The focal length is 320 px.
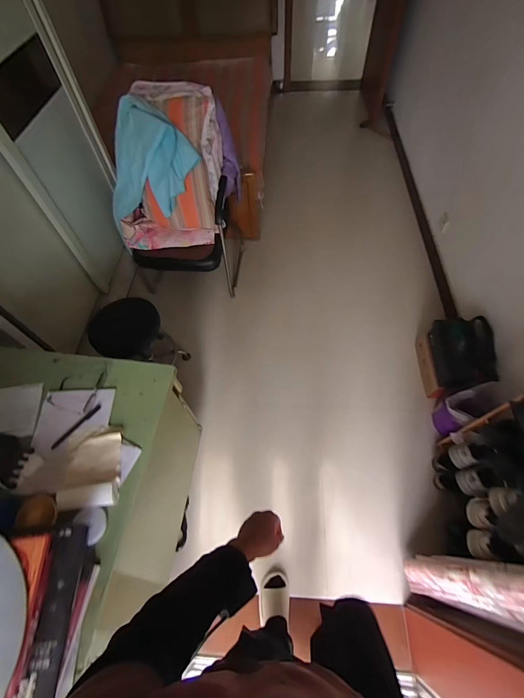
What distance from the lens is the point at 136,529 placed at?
2.679ft

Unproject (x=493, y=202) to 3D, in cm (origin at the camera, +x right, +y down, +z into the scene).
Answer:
(119.1, -75.3, 162.5)

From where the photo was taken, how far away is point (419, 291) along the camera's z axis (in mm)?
1914

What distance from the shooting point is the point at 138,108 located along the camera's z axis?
1356 mm

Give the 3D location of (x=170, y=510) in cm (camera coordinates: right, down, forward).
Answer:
(-31.3, 55.3, 108.4)

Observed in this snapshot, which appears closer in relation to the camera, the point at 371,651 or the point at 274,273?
the point at 371,651

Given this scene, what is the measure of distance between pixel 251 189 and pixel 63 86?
3.283 ft

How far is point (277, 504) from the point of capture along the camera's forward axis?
137.6cm

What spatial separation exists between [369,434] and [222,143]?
1.55 metres

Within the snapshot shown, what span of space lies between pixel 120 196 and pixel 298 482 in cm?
160.0

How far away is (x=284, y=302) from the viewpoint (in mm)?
1923

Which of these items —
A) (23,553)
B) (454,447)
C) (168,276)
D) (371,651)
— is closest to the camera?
(23,553)

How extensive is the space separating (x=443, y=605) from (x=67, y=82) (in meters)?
2.59

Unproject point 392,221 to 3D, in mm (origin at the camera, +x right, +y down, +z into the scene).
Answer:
(1008, -983, 2445)

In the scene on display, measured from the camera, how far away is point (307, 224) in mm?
2470

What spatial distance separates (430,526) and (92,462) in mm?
1289

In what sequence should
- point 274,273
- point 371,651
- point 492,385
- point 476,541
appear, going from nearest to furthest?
1. point 371,651
2. point 476,541
3. point 492,385
4. point 274,273

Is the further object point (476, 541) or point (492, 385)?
point (492, 385)

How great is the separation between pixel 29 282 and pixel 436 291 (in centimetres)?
215.6

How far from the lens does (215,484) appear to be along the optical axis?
55.31 inches

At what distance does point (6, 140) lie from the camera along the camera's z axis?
1.17 metres

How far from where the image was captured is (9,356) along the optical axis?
48.50 inches

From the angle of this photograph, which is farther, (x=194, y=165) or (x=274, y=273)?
(x=274, y=273)
